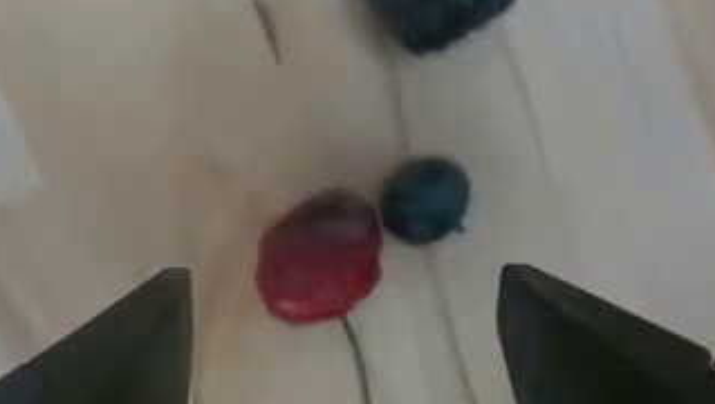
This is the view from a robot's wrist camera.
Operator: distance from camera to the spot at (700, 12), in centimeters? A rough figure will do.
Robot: About 13 cm
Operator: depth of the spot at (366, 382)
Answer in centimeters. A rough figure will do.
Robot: About 14 cm
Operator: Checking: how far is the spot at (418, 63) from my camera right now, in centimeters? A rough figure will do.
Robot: About 13 cm
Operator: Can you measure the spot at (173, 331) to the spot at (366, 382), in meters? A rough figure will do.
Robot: About 0.06 m
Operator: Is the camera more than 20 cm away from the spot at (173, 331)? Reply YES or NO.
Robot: NO
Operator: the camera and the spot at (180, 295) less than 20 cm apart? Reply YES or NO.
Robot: YES
